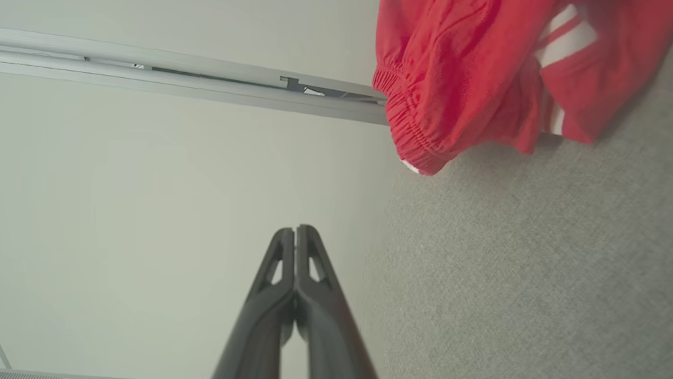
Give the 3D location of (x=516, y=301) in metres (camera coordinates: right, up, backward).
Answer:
(0.095, -0.060, -0.196)

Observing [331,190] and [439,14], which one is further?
[331,190]

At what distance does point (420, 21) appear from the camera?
242 mm

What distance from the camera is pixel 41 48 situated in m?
0.570

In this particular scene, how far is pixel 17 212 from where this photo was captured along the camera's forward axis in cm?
70.3

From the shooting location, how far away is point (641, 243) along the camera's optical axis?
0.472 feet

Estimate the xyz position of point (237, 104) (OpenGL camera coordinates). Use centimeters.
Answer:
(-18.9, 16.3, -65.7)

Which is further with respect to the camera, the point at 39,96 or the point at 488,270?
the point at 39,96

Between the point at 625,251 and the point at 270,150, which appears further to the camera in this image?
the point at 270,150

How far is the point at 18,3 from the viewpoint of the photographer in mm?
524

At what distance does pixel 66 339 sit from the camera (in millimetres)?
902

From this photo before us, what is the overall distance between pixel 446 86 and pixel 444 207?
12.8cm

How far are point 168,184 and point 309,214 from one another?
0.317 m

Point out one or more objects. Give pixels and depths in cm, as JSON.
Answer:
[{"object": "garment", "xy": [499, 41], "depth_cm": 16.2}]

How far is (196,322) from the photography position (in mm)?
924

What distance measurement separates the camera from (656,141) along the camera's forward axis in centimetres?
14.5

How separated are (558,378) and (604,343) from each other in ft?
0.096

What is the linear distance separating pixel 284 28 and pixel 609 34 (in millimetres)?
544
